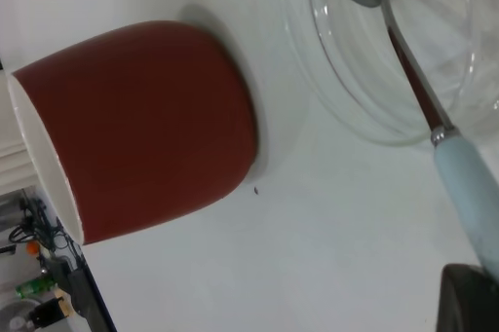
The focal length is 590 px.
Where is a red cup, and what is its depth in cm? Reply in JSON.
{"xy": [135, 117], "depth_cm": 24.2}
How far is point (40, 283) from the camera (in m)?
2.251
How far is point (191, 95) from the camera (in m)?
0.255
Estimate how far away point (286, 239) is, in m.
0.296
